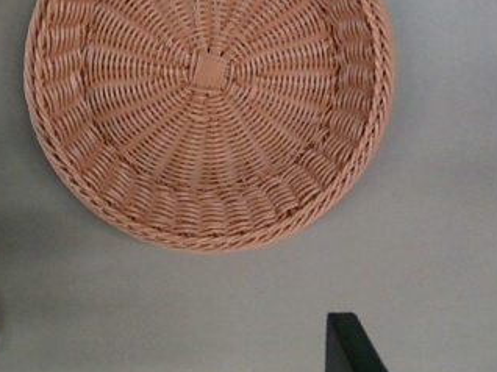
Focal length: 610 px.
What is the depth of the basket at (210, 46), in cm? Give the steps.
Physical span ≈ 29.1 cm
Edges: (25, 67), (393, 67)
Span in pixels = 393 - 25 = 368 px
Depth = focal length · physical span / span in pixels = 610 · 29.1 / 368 = 48.2 cm
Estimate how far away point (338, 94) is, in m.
0.525
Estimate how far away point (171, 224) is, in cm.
51.8
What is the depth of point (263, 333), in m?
0.594
